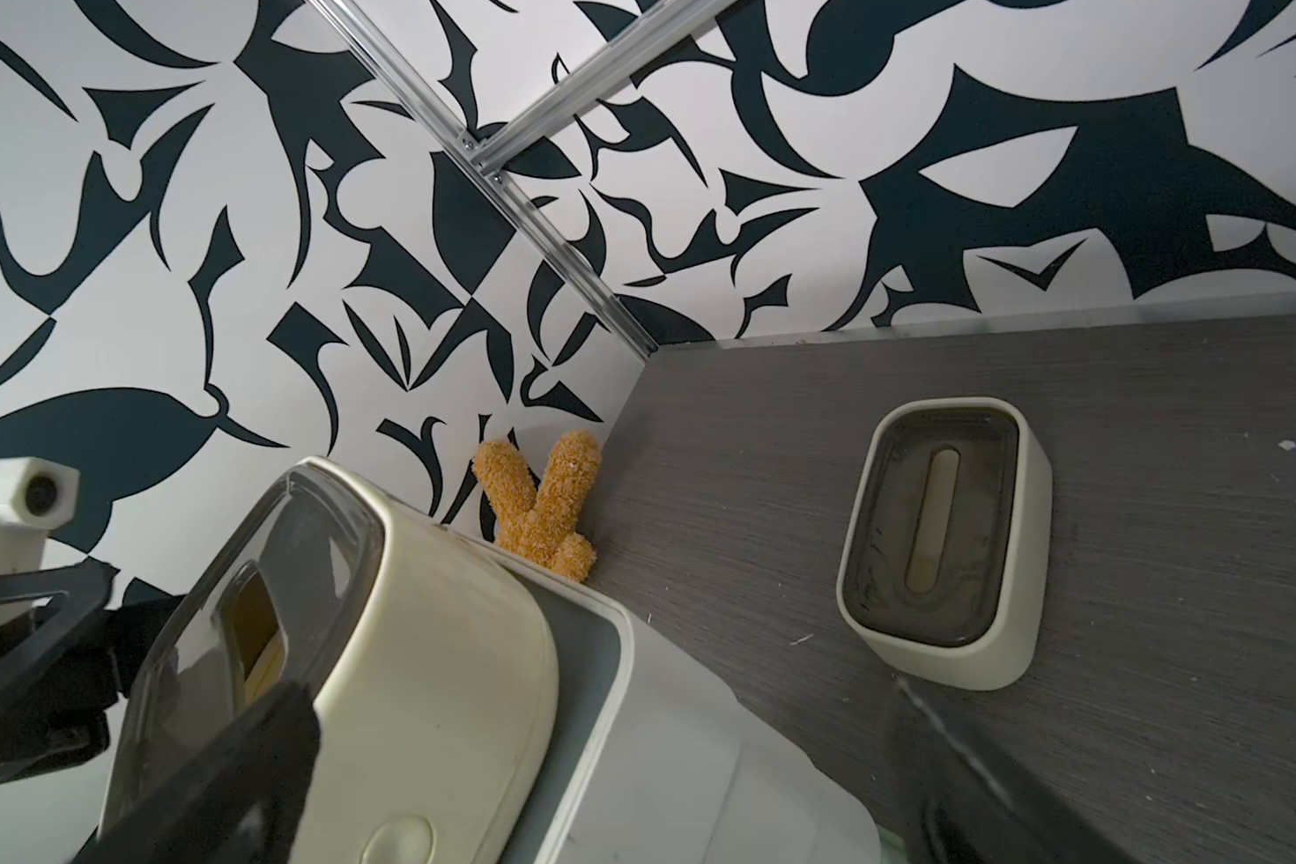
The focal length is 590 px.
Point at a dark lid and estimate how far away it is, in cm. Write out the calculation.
Pixel: (929, 535)
Endpoints: (913, 641), (949, 407)
Apparent span = √((949 - 913)² + (641 - 407)²) = 237 px
Physical span ≈ 18.1 cm
Depth = focal length · physical span / apparent span = 590 · 18.1 / 237 = 45.1 cm
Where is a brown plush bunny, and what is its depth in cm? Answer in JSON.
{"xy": [535, 516], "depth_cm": 79.2}
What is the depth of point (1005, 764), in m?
0.07
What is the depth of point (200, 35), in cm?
67.7
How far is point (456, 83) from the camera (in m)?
0.77
